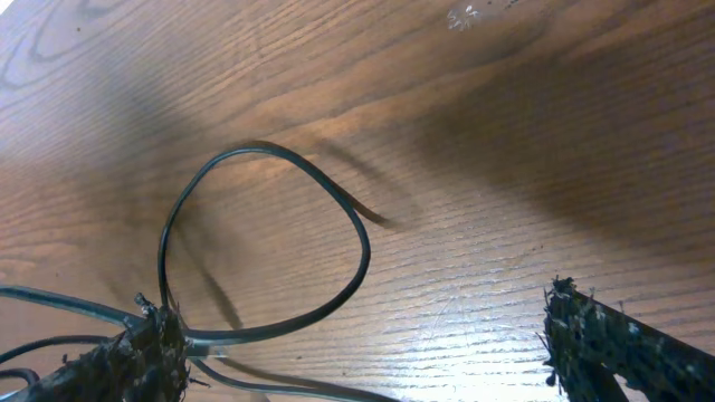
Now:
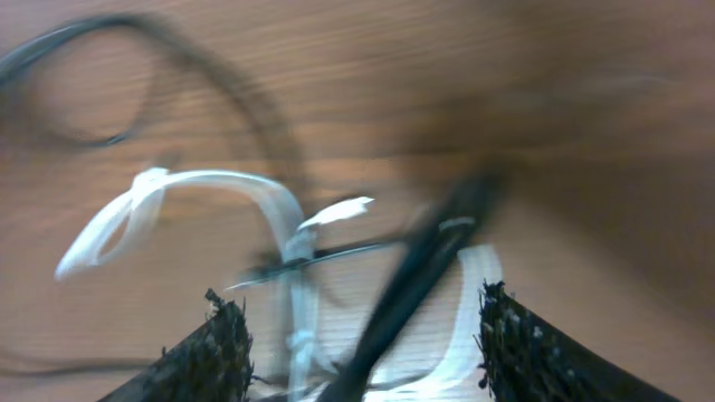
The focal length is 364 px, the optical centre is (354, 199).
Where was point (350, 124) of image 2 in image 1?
[316, 81]
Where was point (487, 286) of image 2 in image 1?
moved
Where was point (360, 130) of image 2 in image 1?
[326, 84]
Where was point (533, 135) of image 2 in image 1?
[506, 40]
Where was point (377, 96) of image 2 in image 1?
[337, 46]
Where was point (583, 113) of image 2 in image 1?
out of view
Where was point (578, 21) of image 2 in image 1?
out of view
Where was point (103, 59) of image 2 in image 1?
[129, 80]
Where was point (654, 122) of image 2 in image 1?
out of view
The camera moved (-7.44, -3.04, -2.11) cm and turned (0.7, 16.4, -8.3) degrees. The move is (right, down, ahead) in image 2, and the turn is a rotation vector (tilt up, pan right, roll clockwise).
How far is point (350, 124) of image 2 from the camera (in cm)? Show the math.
Same point in image 1: (316, 81)
Lens distortion: small
With the camera's turn undone = (316, 81) rotated by (-0.7, -16.4, 8.3) degrees = (224, 66)
Parallax in x = 224 - 350 = -126 px
Pixels from centre = 224 - 354 = -130 px
Depth = (focal length * move right - pixels from centre * move ahead) / parallax = (364 * (-7.44) - (-130) * (-2.11)) / (-126) = (-2708.16 - 274.3) / (-126) = -2982.46 / (-126) = 23.7 cm
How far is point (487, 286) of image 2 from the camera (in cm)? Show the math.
Same point in image 1: it moved, so can't triangulate
Estimated depth ≈ 20.9 cm
